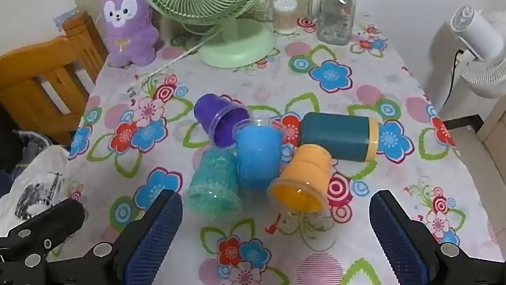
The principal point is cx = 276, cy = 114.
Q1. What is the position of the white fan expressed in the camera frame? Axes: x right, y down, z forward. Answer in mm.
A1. (626, -163, 557)

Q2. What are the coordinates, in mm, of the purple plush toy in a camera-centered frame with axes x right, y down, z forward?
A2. (-316, -180, 519)

